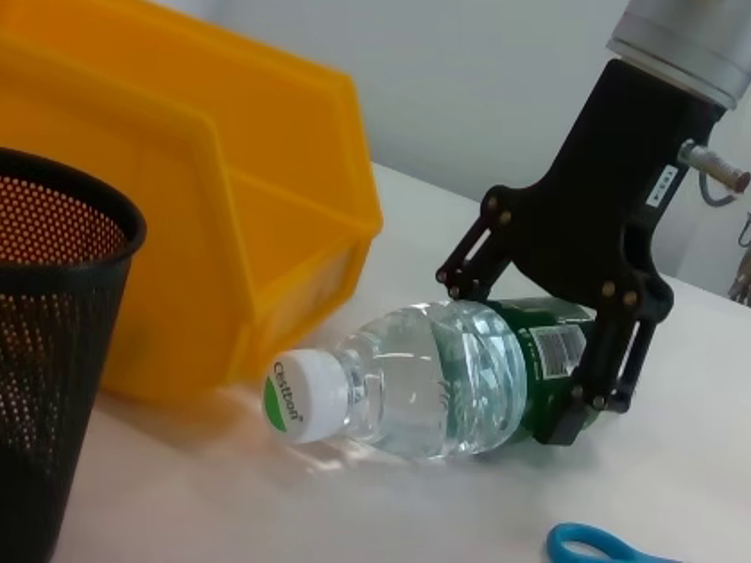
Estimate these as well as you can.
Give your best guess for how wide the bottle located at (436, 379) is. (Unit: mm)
~58 mm
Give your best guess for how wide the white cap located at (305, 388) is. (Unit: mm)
~30 mm
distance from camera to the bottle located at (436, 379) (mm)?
~413 mm
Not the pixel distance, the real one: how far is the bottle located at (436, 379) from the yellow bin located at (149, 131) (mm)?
~143 mm
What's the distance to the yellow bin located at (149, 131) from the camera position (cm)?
~37.2 cm
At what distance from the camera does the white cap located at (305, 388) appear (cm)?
~38.2 cm
